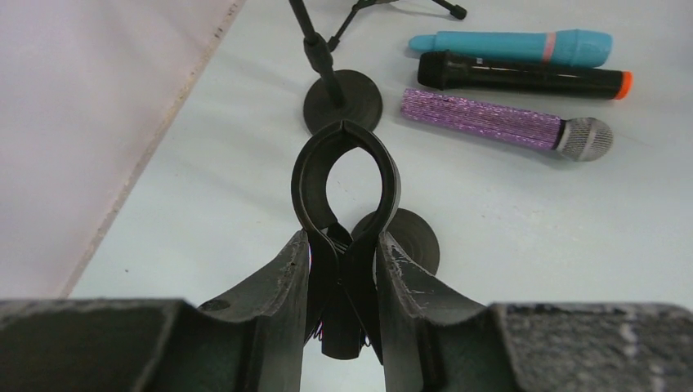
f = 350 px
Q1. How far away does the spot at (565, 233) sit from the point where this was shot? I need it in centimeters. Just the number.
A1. 40.0

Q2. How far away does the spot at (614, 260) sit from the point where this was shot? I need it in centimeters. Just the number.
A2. 38.5

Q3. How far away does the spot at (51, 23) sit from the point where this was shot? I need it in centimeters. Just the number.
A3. 37.7

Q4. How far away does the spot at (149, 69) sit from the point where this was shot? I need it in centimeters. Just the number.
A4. 50.0

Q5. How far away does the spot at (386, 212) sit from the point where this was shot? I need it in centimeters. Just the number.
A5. 13.4

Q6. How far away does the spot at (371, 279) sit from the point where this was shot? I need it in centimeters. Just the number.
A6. 9.2

